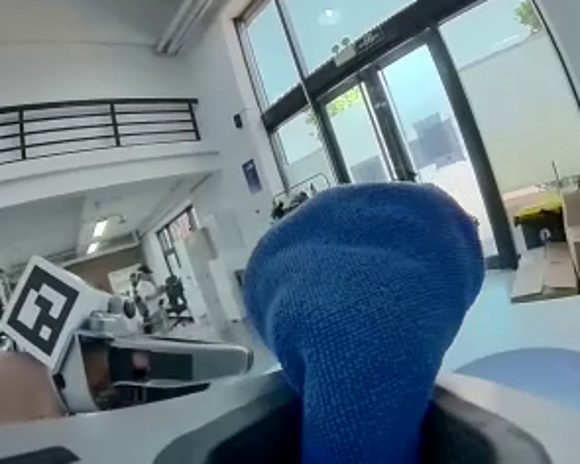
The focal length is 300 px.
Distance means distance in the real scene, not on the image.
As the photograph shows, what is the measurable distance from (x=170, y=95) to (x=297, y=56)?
2344 mm

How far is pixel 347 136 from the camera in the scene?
323.5 centimetres

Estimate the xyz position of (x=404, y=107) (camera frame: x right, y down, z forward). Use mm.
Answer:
(1108, -1265, 2674)

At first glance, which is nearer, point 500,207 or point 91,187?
point 500,207

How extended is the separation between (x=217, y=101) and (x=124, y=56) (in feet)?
5.789

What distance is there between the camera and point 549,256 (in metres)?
1.508

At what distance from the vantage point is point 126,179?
12.835 feet

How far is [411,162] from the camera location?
276.1cm

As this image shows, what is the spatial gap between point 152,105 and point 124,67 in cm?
77.5

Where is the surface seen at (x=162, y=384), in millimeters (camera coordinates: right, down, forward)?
(-98, 112, 209)

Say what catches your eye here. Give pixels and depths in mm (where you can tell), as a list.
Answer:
- cloth [356,370]
- plate [571,382]: 229 mm

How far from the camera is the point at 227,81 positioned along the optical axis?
4131 mm

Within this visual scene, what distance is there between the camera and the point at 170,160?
169.88 inches

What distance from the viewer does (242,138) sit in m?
4.142

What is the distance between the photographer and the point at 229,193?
4713 millimetres

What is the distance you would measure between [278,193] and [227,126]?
4.404 ft

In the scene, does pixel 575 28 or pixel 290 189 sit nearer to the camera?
pixel 575 28

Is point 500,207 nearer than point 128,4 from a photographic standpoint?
Yes
